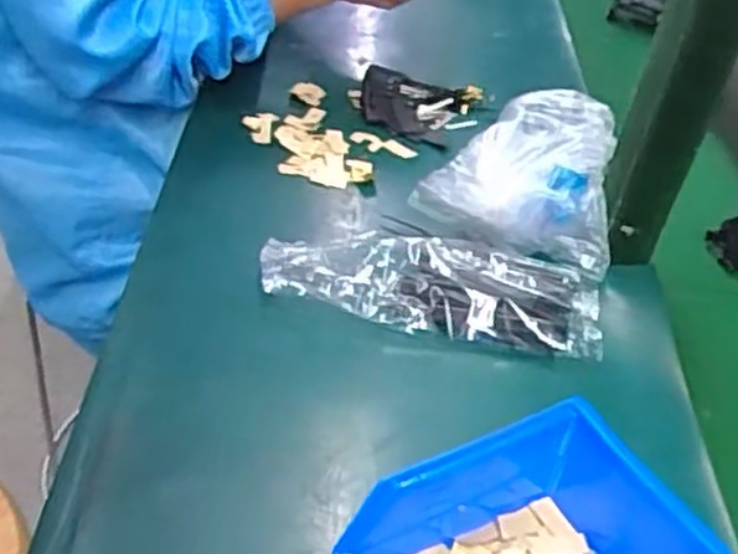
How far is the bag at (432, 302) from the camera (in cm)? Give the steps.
Opposite edges: (260, 258), (599, 315)
Physical span ≈ 22.7 cm
Span in the image = √((599 - 260)² + (315 - 258)²) = 344 px
Focal length ≈ 880 px
Depth = focal length · physical span / span in the image = 880 · 22.7 / 344 = 58.1 cm
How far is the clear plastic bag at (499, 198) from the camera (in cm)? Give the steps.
Opposite edges: (409, 198), (605, 198)
Physical span ≈ 13.9 cm
Span in the image = 605 - 409 = 196 px
Depth = focal length · physical span / span in the image = 880 · 13.9 / 196 = 62.4 cm
